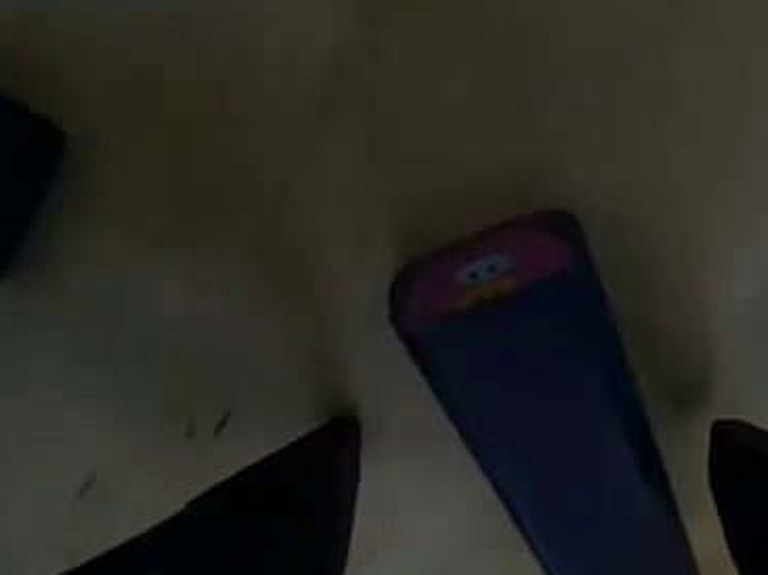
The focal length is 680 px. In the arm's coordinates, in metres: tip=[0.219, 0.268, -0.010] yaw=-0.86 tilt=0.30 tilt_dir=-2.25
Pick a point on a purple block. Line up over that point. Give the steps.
Purple block: pixel (540, 408)
Where the gripper would land: (536, 442)
Offset right in the image ≈ -0.002 m
Offset up in the image ≈ 0.019 m
Image right, in the arm's axes = (cos(yaw), sin(yaw)) = (cos(-0.86), sin(-0.86)) = (0.652, -0.758)
Image up, in the arm's axes = (-sin(yaw), cos(yaw)) = (0.758, 0.652)
Move = offset right * image right + offset up * image up = -0.002 * (0.652, -0.758) + 0.019 * (0.758, 0.652) = (0.013, 0.014) m
New position = tip + move = (0.219, 0.268) + (0.013, 0.014) = (0.232, 0.282) m
Length of the move = sqrt(0.013^2 + 0.014^2) = 0.019 m
Already lined up (within 0.02 m)? 0.019 < 0.02, so yes
